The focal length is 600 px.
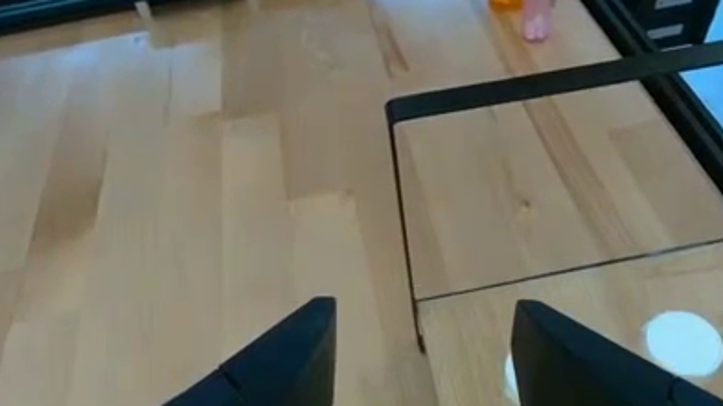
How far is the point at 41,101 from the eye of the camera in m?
0.54

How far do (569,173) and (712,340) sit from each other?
21.5 cm

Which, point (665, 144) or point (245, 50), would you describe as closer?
point (665, 144)

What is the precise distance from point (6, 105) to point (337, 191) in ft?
1.10

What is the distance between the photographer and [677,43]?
74.1 cm

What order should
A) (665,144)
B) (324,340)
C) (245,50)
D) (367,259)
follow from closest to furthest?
(324,340) < (367,259) < (665,144) < (245,50)

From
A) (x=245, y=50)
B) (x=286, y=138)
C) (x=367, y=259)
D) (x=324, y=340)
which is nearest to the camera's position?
(x=324, y=340)

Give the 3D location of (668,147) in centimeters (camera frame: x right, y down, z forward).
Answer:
(21.8, -3.9, 41.8)

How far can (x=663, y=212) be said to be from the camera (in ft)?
1.26

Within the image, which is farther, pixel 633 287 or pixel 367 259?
pixel 367 259

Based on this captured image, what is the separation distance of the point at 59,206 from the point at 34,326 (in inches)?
4.13

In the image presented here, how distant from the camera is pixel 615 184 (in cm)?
40.2

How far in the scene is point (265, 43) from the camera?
56.1 centimetres

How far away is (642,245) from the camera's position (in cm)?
36.9

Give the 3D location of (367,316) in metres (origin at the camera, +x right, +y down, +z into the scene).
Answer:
(0.003, 0.069, 0.360)

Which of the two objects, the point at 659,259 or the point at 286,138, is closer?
the point at 659,259

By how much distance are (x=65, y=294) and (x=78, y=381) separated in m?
0.07

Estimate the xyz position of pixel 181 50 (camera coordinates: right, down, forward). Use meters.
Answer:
(-0.170, -0.144, 0.570)

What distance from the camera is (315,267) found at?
1.274 ft

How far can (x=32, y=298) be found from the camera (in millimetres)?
400

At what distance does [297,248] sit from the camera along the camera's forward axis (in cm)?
40.0

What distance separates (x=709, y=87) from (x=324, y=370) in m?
1.82

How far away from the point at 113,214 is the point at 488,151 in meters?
0.28
